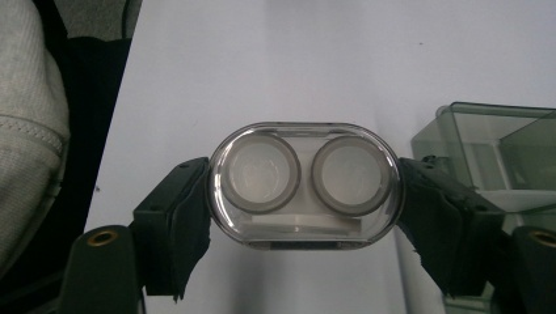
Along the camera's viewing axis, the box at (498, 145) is nineteen centimetres out.
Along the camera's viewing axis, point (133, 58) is eighteen centimetres out.
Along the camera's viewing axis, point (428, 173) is eight centimetres out.
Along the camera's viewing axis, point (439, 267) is seven centimetres out.
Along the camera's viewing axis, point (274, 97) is nineteen centimetres out.
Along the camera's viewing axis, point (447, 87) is twenty-one centimetres out.
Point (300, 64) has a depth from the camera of twenty centimetres.
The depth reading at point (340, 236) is eight centimetres.
